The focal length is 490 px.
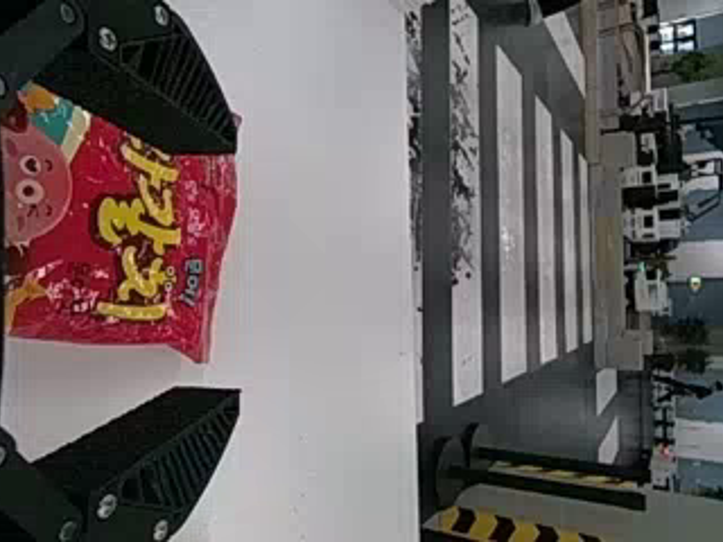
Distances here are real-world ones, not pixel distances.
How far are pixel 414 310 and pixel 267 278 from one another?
70.11 inches

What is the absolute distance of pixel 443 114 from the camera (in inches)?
97.41

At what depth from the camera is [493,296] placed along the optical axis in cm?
300.2

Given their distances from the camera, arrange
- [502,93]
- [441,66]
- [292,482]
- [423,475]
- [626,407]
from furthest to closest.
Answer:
1. [626,407]
2. [502,93]
3. [441,66]
4. [423,475]
5. [292,482]

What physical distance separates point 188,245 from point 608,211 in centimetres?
723.3

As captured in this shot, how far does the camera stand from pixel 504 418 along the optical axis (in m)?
3.092

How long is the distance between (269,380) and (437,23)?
248.1cm

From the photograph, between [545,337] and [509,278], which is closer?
[509,278]

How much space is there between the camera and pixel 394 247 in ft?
1.964

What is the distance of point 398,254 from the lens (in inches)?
23.94

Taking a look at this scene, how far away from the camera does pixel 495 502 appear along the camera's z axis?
2.320m

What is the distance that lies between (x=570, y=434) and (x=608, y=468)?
2.605m

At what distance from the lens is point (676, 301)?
1284.9 cm

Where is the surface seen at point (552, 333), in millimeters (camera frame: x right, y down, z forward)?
(1697, 553, 4206)

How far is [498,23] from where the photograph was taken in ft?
10.636

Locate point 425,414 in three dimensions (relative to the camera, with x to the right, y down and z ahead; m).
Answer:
(0.298, 0.657, 2.230)

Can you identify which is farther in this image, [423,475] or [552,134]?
[552,134]

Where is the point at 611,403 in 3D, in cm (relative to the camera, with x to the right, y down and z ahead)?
(376.6, 200.1, 703.5)

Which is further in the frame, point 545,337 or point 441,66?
point 545,337

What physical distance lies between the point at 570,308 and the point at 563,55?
8.725 feet

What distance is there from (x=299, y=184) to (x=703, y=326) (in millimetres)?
15336

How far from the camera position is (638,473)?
7.267 ft

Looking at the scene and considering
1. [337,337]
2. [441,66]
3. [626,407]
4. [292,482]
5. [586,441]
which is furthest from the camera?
[626,407]
